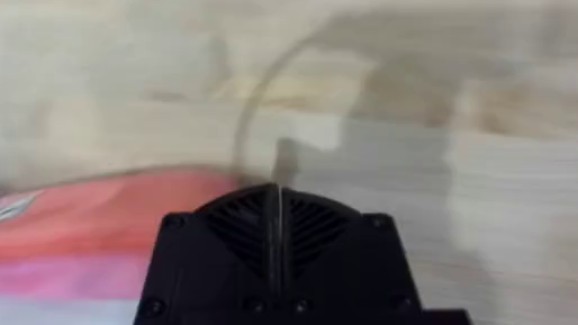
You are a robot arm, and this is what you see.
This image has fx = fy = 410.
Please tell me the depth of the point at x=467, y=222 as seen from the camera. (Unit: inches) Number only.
11.2
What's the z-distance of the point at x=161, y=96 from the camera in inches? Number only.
11.6
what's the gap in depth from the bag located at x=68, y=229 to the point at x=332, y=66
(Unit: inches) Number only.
1.8
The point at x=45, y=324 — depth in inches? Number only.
13.2
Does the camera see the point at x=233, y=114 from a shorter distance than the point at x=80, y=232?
No
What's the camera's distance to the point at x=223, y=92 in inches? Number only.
11.3
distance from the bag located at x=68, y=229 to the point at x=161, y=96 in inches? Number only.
4.4
